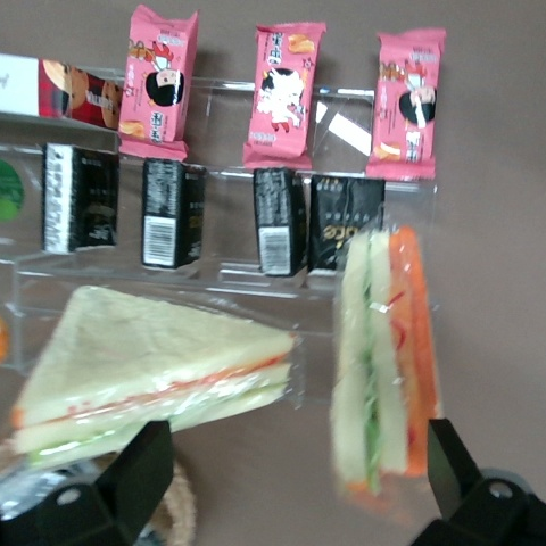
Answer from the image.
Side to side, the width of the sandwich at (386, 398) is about 50 millimetres.
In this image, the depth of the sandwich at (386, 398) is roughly 213 millimetres.
